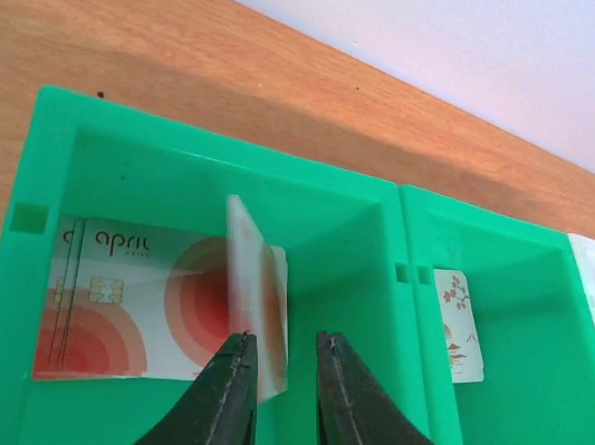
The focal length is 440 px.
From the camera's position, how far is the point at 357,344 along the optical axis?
157mm

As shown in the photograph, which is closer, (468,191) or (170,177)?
(170,177)

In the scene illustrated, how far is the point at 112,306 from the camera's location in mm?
152

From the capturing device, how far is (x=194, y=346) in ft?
0.54

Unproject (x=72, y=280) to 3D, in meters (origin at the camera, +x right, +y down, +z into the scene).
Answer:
(-0.077, 0.020, 0.147)

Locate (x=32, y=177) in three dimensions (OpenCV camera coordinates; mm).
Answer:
(-60, -10, 96)

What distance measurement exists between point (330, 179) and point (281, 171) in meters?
0.02

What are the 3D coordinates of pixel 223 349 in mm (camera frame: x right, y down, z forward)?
(-14, 24, 83)

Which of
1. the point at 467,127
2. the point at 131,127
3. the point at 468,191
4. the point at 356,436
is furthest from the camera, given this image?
the point at 467,127

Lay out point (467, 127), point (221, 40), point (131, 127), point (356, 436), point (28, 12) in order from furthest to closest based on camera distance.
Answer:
point (467, 127), point (221, 40), point (28, 12), point (131, 127), point (356, 436)

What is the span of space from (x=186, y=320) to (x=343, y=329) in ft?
0.19

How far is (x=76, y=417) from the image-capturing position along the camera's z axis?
0.15 m

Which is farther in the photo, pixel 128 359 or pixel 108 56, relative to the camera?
pixel 108 56

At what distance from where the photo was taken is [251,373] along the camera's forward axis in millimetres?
86

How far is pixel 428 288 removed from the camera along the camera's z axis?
153 mm

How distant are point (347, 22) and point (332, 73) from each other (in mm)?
34

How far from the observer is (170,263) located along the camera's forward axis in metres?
0.17

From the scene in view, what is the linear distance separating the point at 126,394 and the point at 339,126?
0.19m

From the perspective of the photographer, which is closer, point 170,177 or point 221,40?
point 170,177

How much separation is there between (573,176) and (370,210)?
0.39m

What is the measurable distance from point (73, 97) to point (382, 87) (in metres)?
0.25

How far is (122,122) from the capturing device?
11.1cm

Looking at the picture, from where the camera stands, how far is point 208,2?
25.0 centimetres
